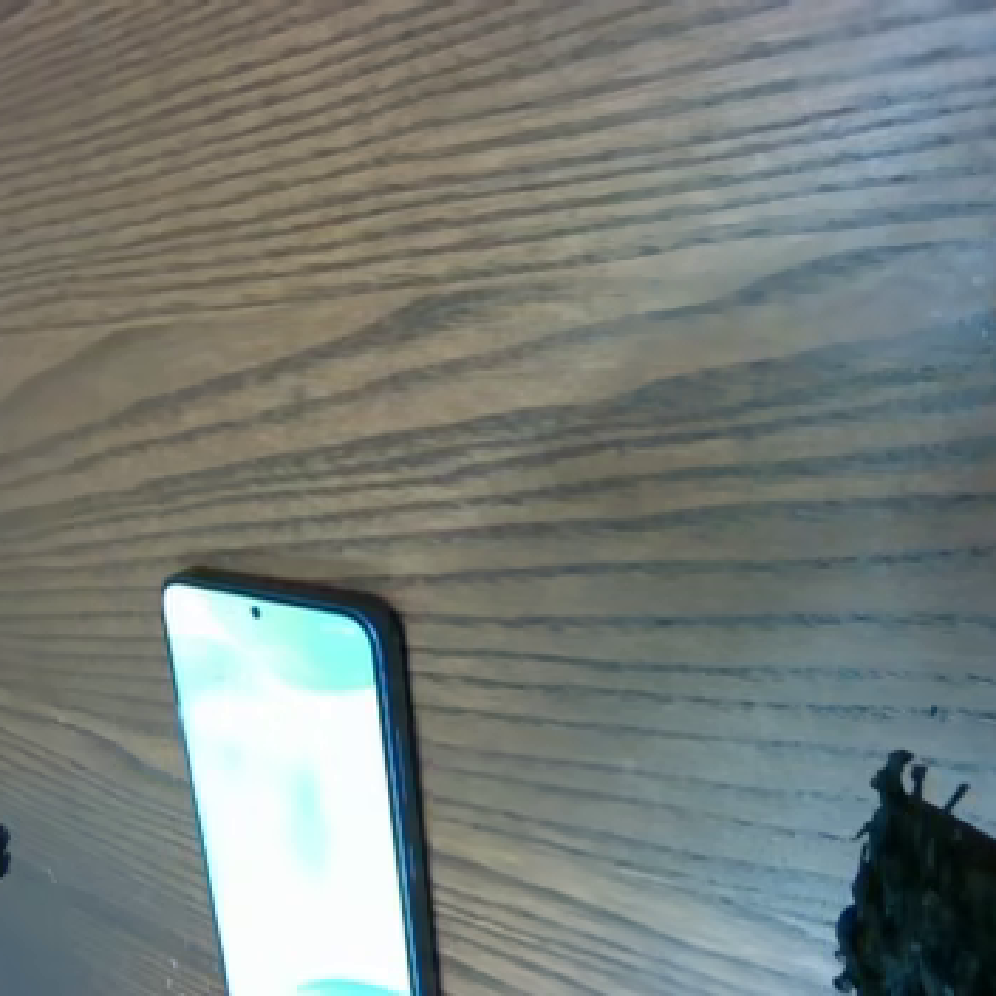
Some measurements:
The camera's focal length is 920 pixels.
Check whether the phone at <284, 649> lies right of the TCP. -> Nope
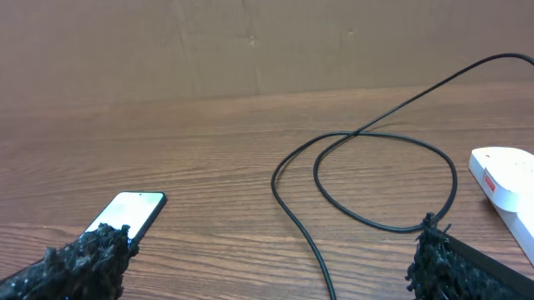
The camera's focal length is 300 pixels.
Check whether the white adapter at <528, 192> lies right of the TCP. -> Yep
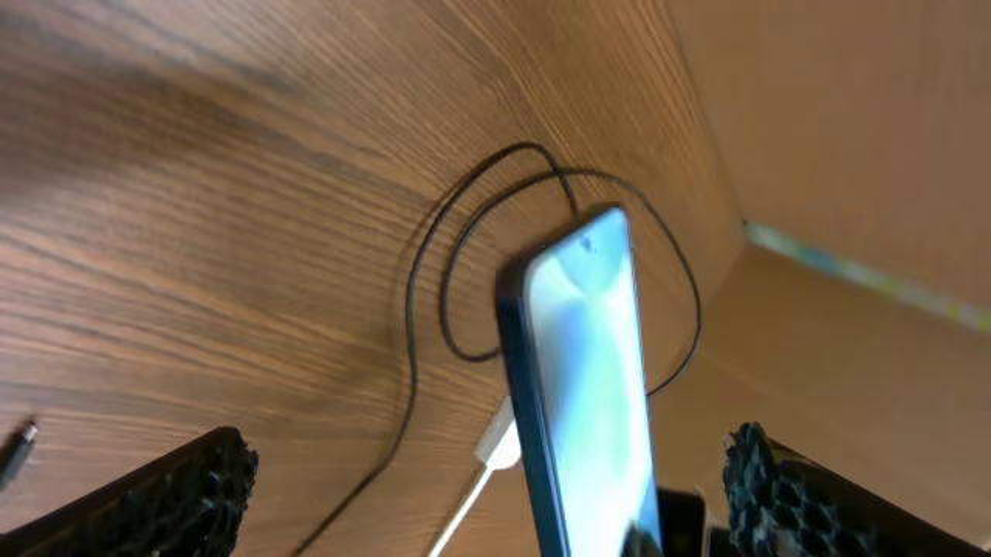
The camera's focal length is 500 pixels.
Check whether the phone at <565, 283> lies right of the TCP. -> Yep
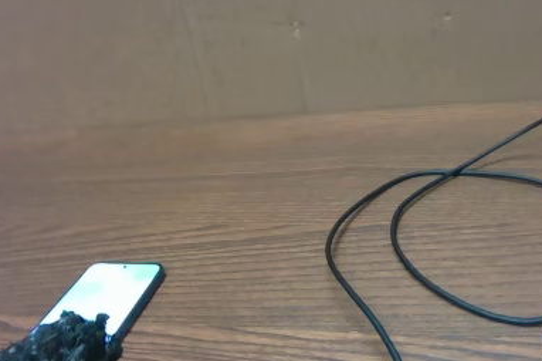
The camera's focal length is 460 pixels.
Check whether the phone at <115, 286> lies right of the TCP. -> Nope
